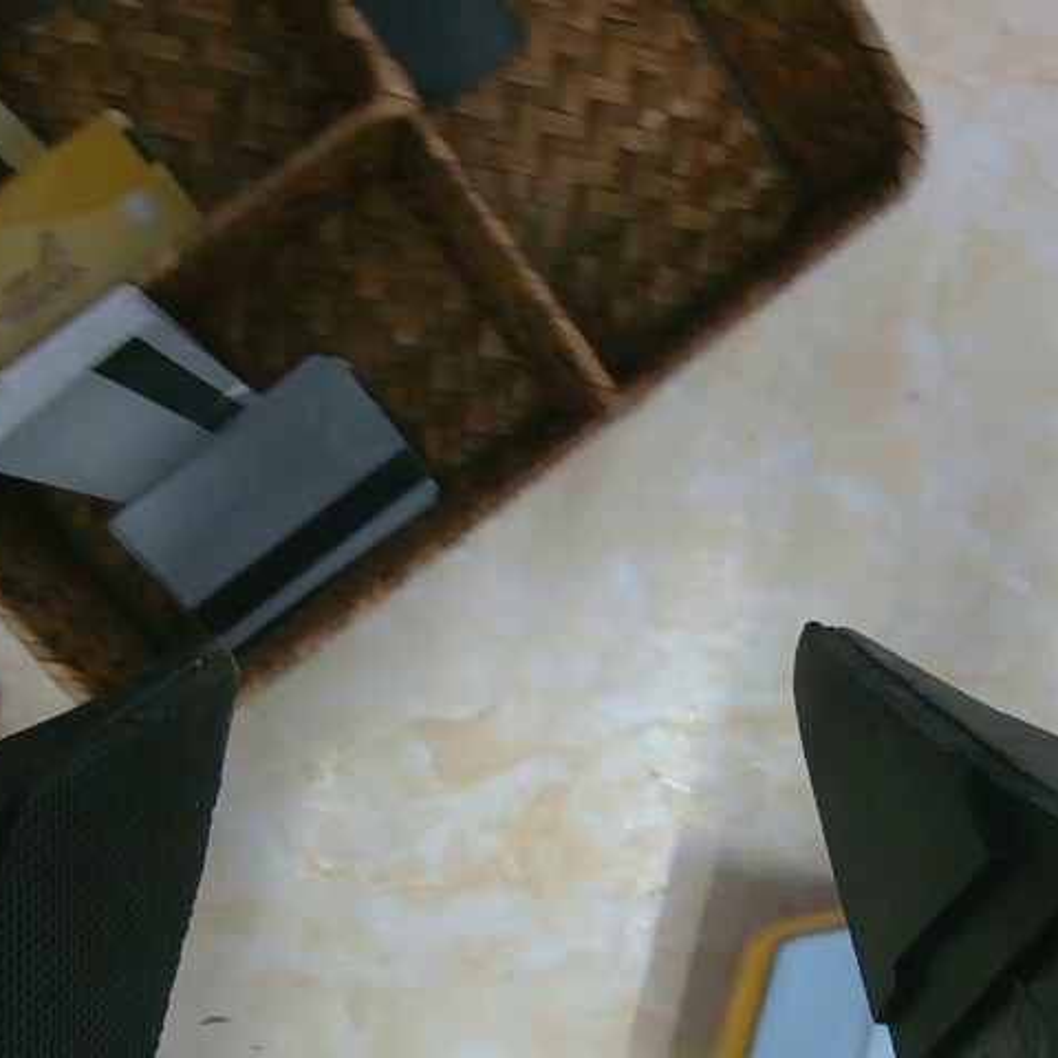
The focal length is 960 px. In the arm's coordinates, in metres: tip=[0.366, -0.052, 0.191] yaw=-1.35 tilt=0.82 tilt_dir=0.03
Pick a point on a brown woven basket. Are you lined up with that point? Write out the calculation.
Brown woven basket: pixel (673, 153)
Spot straight below the gripper: (430, 551)
Gap right in the picture ≈ 0.080 m
Gap up in the picture ≈ 0.132 m
Picture right, in the arm's axes = (cos(yaw), sin(yaw)) = (cos(-1.35), sin(-1.35)) = (0.219, -0.976)
Picture up, in the arm's axes = (-sin(yaw), cos(yaw)) = (0.976, 0.219)
Move = gap right · picture right + gap up · picture up = 0.080 · (0.219, -0.976) + 0.132 · (0.976, 0.219) = (0.146, -0.049) m
Target = tip + move = (0.366, -0.052) + (0.146, -0.049) = (0.512, -0.101) m
Length of the move = √(0.146² + (-0.049)²) = 0.154 m
Lined up (within 0.02 m)? 0.154 ≥ 0.02, so no
